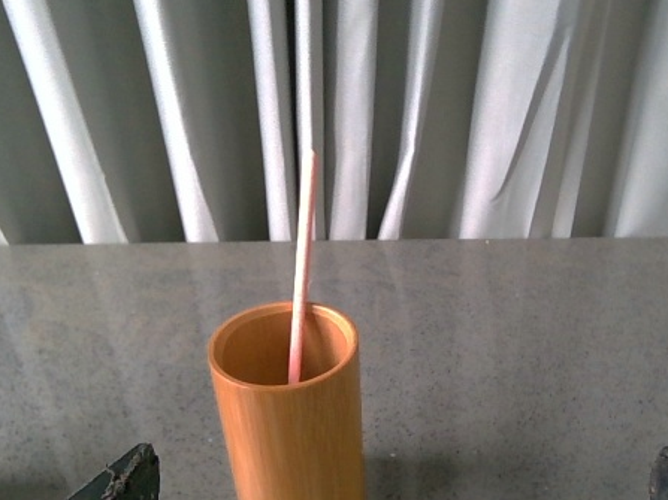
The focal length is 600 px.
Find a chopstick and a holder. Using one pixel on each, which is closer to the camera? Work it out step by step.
Chopstick: at (304, 263), depth ≈ 34.0 cm
Holder: at (289, 442), depth ≈ 30.4 cm
Depths: 30.4 < 34.0
Answer: holder
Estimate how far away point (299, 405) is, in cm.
29.2
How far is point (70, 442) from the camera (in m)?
0.440
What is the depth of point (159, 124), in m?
0.669
